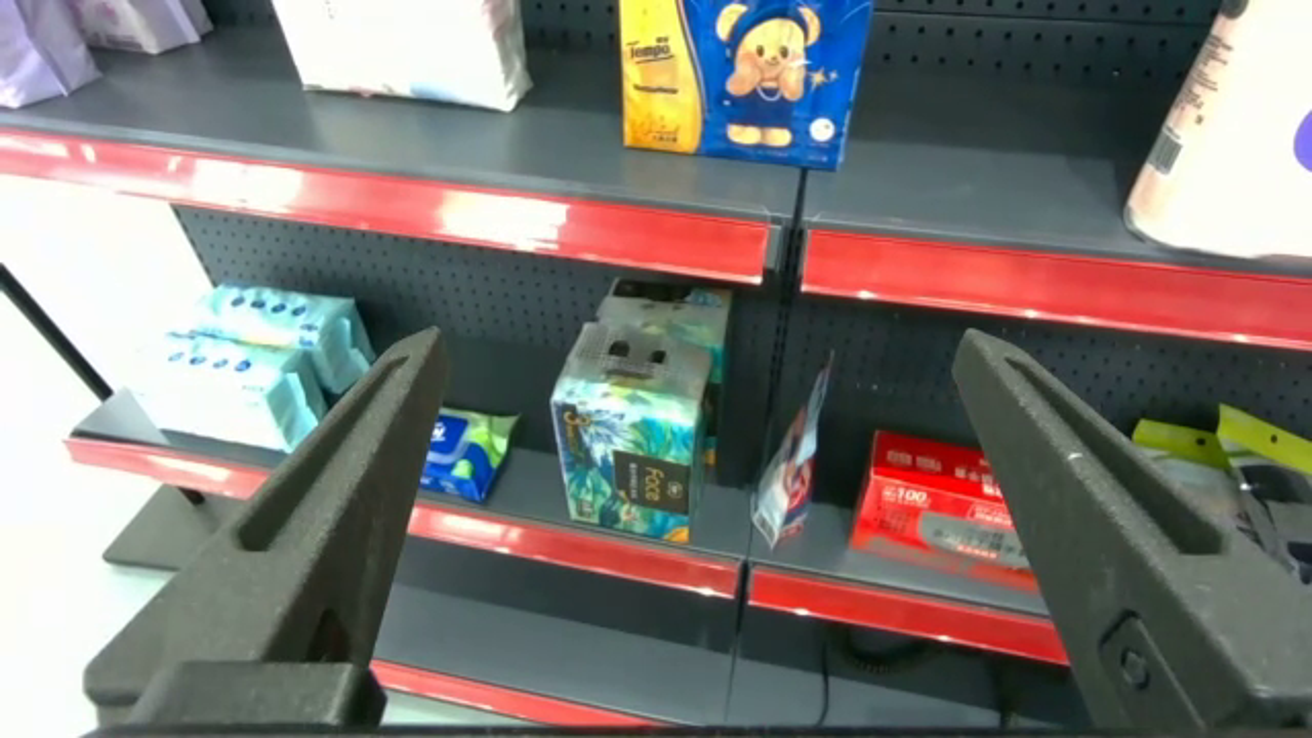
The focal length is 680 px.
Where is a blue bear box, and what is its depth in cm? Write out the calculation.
Pixel: (741, 64)
Opposite edges: (624, 85), (855, 85)
Size in the image = 855 − 624 = 231 px
True size ≈ 15.8 cm
Distance = focal length × true size ÷ size in the image = 680 × 15.8 ÷ 231 = 46.5 cm
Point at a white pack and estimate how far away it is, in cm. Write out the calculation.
Pixel: (425, 50)
Opposite edges: (292, 55), (525, 55)
Size in the image = 525 − 292 = 233 px
True size ≈ 20.3 cm
Distance = focal length × true size ÷ size in the image = 680 × 20.3 ÷ 233 = 59.2 cm
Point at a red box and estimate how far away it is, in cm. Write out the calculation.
Pixel: (931, 505)
Opposite edges: (942, 557), (967, 449)
Size in the image = √((967 − 942)² + (557 − 449)²) = 111 px
True size ≈ 11.2 cm
Distance = focal length × true size ÷ size in the image = 680 × 11.2 ÷ 111 = 68.6 cm
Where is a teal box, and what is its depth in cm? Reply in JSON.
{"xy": [630, 386], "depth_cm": 61.5}
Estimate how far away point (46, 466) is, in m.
1.321
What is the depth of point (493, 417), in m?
0.804
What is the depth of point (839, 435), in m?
0.823
